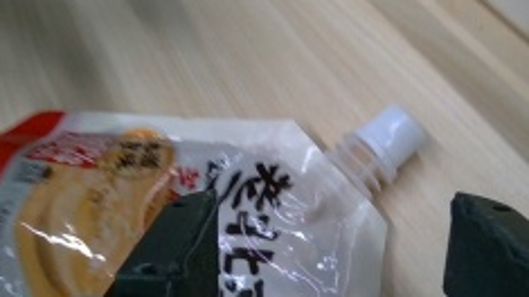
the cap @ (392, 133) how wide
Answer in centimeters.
1.6
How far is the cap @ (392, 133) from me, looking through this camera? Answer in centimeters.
15.1
